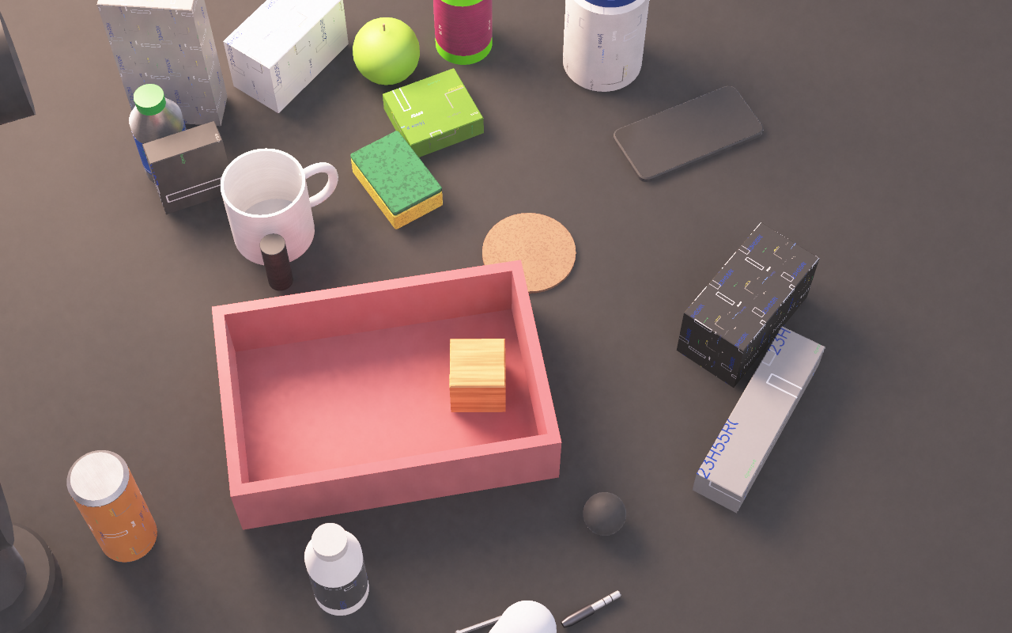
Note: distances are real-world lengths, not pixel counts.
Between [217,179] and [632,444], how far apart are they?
51.2 centimetres

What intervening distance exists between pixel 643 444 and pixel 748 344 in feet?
0.455

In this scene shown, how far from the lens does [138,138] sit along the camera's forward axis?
1.578 meters

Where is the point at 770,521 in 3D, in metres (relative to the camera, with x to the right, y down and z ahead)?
(0.247, 0.191, 1.447)

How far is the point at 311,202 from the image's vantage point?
1.600m

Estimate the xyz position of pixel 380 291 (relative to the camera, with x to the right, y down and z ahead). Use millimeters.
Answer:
(-120, -24, 1488)

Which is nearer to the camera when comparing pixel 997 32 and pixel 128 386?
pixel 128 386

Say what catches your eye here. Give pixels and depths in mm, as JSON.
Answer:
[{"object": "box", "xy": [187, 166], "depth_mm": 1572}]

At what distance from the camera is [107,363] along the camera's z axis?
1531 millimetres

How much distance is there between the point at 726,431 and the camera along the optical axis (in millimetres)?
1452

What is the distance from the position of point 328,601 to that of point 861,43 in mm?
873

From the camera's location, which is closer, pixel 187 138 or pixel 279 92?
pixel 187 138

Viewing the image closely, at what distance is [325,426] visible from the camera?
1.493 metres

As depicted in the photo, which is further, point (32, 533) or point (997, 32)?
point (997, 32)

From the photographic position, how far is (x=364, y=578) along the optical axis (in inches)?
54.10

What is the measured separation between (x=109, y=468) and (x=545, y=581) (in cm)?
40.2

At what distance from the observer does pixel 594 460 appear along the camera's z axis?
147.8 cm

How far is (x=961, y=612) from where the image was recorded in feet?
4.598
